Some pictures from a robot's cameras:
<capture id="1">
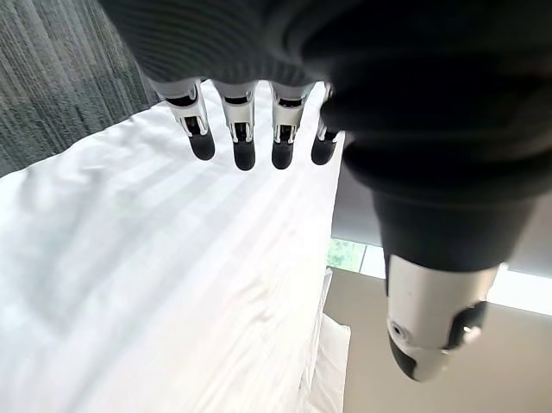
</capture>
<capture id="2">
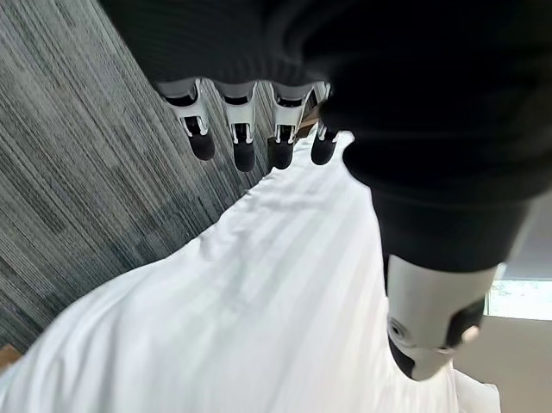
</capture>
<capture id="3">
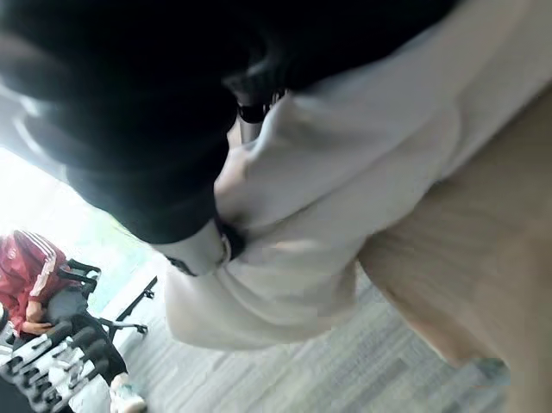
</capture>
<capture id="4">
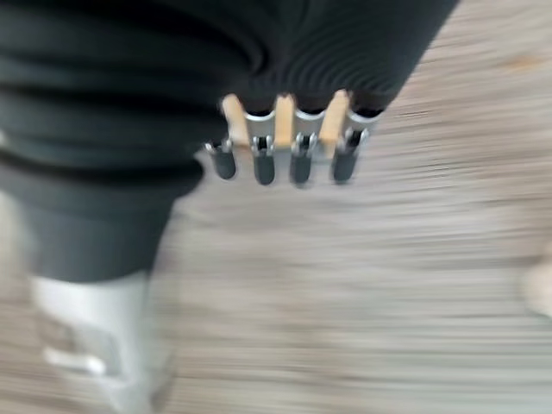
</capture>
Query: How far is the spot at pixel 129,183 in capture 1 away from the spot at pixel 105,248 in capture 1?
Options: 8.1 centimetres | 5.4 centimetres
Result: 8.1 centimetres
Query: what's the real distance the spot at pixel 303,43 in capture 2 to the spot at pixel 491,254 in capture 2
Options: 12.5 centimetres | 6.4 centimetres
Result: 6.4 centimetres
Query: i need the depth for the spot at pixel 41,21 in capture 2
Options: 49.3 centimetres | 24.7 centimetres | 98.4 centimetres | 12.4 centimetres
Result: 49.3 centimetres
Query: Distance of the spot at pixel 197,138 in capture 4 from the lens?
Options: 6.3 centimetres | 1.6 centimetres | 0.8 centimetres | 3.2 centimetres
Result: 6.3 centimetres
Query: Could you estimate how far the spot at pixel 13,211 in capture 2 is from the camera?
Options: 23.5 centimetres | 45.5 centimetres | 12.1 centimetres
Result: 45.5 centimetres
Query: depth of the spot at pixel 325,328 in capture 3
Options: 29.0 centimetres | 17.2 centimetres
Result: 17.2 centimetres
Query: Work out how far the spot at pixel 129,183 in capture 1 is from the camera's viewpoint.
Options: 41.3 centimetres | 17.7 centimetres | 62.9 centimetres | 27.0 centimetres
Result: 27.0 centimetres
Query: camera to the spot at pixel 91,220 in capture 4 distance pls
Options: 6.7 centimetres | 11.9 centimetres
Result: 6.7 centimetres
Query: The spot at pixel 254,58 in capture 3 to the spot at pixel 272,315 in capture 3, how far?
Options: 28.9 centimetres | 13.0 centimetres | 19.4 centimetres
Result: 13.0 centimetres
